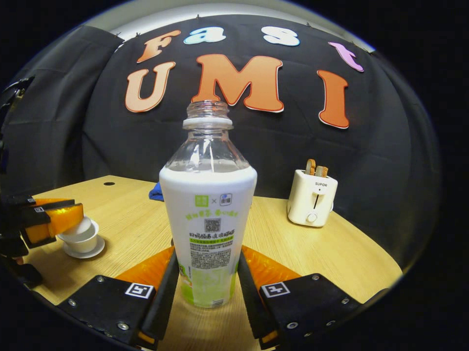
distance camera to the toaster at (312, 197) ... 40 centimeters
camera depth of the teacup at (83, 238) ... 13 centimeters
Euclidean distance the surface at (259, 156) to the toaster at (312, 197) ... 27 centimeters
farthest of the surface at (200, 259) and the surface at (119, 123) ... the surface at (119, 123)
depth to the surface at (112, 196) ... 42 centimeters
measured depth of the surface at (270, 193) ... 64 centimeters
